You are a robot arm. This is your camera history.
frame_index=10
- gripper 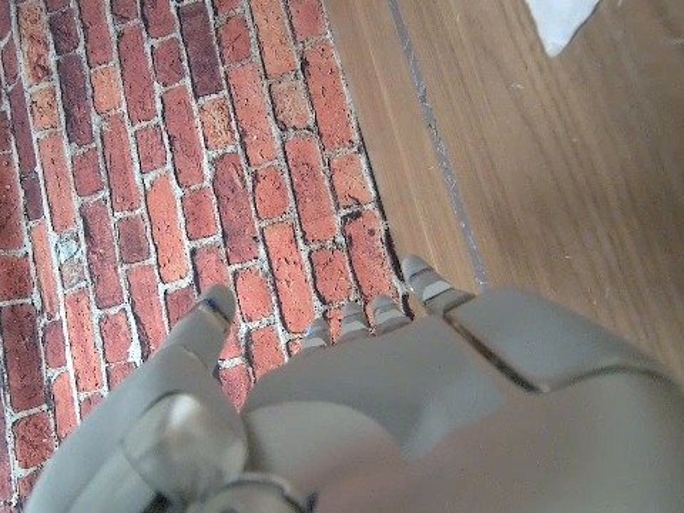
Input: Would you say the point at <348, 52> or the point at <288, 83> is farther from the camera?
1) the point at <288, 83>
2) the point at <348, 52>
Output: 1
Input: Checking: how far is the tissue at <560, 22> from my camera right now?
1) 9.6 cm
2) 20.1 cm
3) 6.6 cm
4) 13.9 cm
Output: 4
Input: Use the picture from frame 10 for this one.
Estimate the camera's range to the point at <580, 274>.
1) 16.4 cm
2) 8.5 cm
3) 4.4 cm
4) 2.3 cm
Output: 1
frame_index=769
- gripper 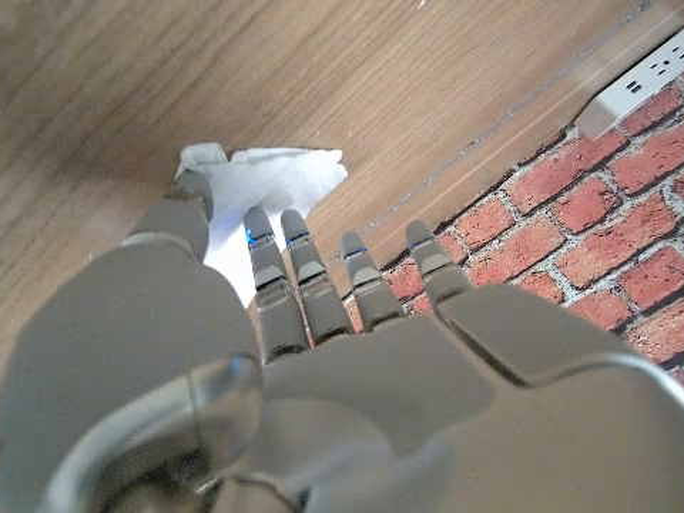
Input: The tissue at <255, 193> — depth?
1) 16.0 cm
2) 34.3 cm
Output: 1
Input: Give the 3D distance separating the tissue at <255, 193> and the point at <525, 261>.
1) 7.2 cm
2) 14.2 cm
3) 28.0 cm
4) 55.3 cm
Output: 4
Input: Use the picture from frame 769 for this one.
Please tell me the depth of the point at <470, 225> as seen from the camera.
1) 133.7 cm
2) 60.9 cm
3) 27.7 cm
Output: 2
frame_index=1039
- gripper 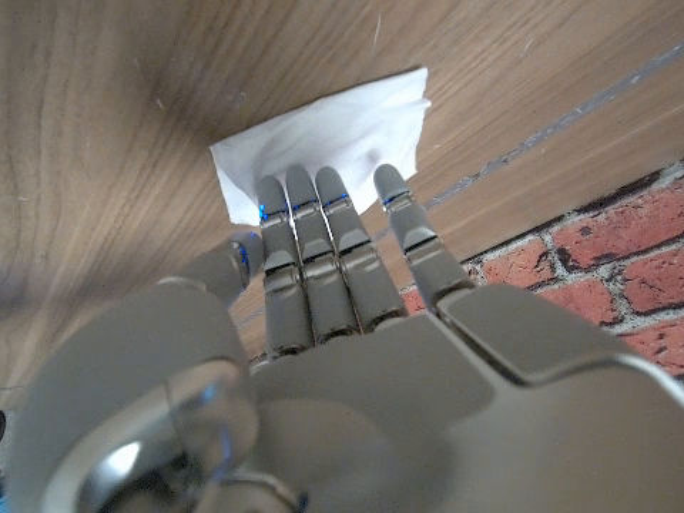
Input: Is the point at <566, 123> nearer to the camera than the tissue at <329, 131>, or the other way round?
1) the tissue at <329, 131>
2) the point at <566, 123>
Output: 1
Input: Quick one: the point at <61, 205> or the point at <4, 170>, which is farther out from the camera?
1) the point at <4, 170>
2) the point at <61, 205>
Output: 2
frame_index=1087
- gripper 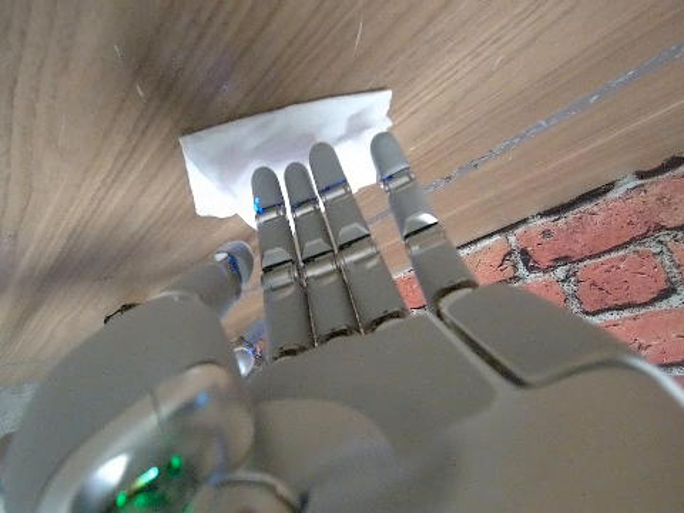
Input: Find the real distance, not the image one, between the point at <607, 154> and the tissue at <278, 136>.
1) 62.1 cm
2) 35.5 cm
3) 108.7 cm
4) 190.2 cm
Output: 2
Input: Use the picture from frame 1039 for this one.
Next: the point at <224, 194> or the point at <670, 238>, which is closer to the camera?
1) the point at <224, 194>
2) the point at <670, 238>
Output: 1
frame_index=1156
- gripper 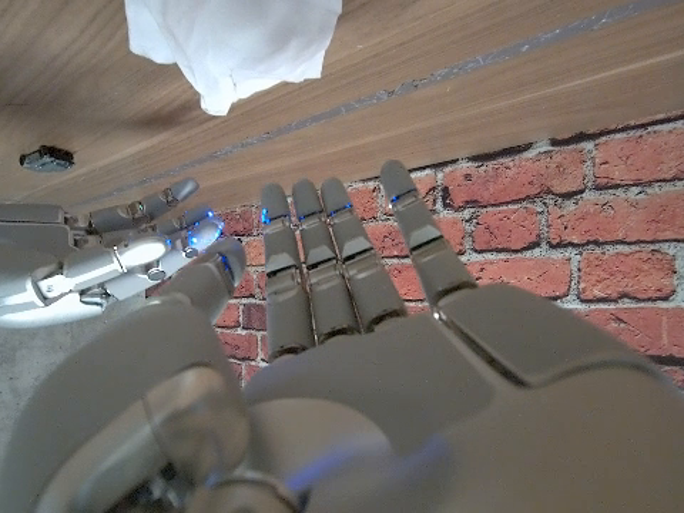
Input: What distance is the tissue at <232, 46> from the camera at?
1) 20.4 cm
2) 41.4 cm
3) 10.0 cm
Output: 1
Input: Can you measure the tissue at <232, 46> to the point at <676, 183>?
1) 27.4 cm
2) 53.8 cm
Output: 2
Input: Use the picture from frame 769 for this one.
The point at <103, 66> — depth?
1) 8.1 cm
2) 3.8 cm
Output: 1
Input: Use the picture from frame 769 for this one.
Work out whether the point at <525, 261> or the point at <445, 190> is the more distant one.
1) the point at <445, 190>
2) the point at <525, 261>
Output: 2
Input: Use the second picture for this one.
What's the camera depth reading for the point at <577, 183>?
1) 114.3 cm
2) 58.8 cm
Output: 2
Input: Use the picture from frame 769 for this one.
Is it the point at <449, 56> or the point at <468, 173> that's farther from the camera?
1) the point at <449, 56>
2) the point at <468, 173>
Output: 2
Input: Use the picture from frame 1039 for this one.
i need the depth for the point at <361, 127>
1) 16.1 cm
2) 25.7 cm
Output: 1
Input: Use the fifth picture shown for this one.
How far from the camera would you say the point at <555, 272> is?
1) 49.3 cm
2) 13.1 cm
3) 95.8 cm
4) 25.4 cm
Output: 1
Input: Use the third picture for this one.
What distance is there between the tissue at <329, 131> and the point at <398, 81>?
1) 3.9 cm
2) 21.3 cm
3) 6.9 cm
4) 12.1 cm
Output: 1
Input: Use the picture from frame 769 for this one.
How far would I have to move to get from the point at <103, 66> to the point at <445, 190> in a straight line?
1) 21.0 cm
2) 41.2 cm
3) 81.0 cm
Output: 2
